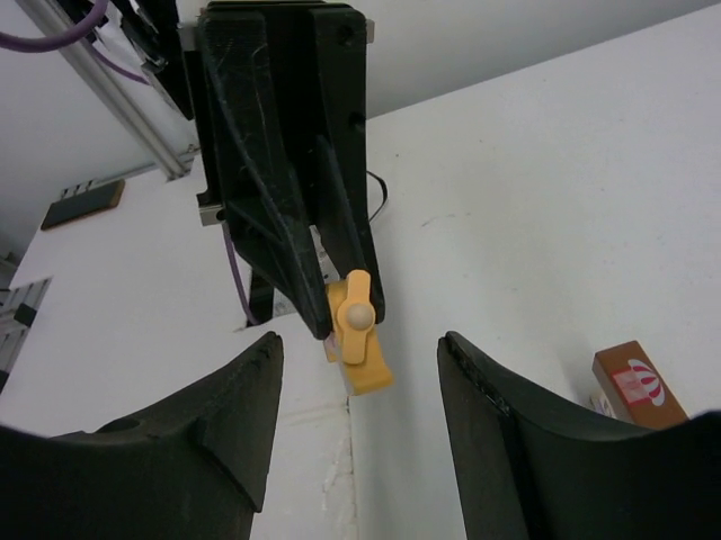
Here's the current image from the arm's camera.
between the spot at pixel (329, 109) and the spot at pixel (61, 285) which is further from camera
[A] the spot at pixel (329, 109)
[B] the spot at pixel (61, 285)
[B]

Has the spot at pixel (104, 128) got more than 500 mm of space between it and the camera?
[A] Yes
[B] No
[A]

From where the camera is, is the spot at pixel (74, 118) the more distant one compared to the spot at pixel (91, 86)?
[A] No
[B] Yes
[B]

Taking 1500 mm as the threshold, is the spot at pixel (376, 72) beyond it from the camera?
[A] Yes
[B] No
[B]

depth from camera for the spot at pixel (455, 153)
[A] 264 mm
[B] 611 mm
[C] 402 mm
[D] 929 mm
[B]

